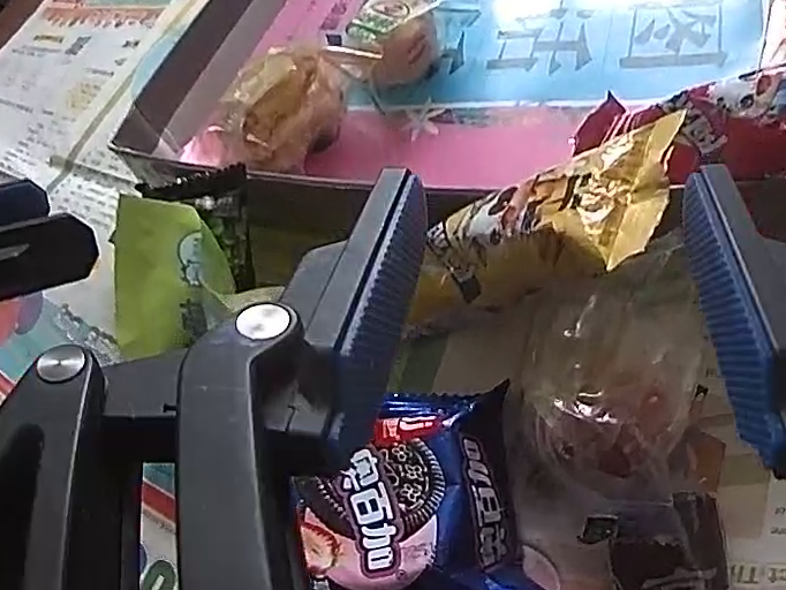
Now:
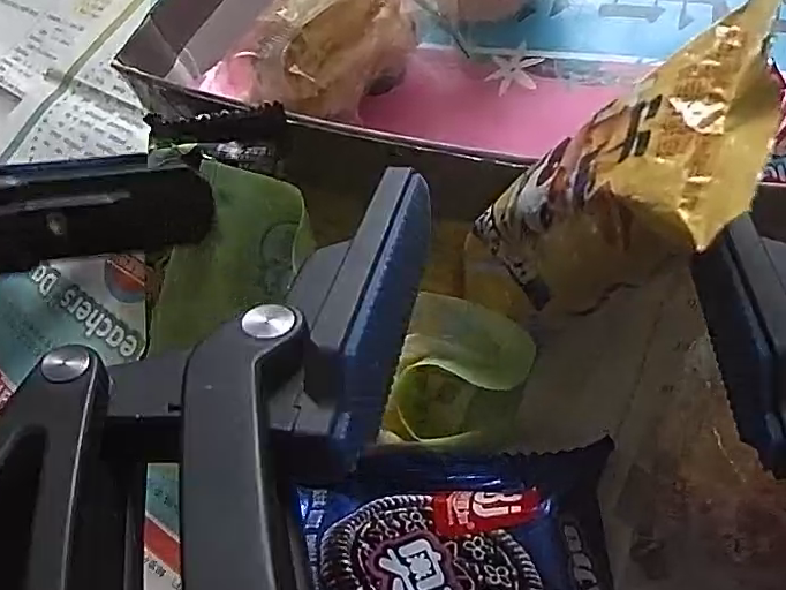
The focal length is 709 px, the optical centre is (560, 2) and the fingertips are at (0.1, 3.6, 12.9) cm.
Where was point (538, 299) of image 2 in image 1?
[469, 293]
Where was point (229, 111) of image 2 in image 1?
[202, 173]
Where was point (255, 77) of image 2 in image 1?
[222, 146]
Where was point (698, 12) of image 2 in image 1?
[564, 58]
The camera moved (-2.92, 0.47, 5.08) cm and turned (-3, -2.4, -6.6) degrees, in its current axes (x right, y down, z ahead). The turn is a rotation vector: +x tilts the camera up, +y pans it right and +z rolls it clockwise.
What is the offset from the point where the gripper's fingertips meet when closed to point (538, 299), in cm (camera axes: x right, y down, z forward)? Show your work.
Match in image 1: (469, 293)
Lens distortion: too large to triangulate
Depth by eye ≈ 12.1 cm
Right of the camera ≈ -0.4 cm
Down from the camera ≈ 5.4 cm
Offset = (right, down, depth) − fingertips = (-0.4, 5.4, 12.1) − (0.1, 3.6, 12.9) = (-0.5, 1.8, -0.8) cm
Is that point where the fingertips would close? maybe
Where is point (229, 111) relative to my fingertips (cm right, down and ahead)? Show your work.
Match in image 1: (202, 173)
Lens distortion: too large to triangulate
Depth by eye ≈ 16.1 cm
Right of the camera ≈ -8.2 cm
Down from the camera ≈ 2.7 cm
Offset = (right, down, depth) − fingertips = (-8.2, 2.7, 16.1) − (0.1, 3.6, 12.9) = (-8.3, -0.9, 3.2) cm
Is that point where the fingertips would close? no
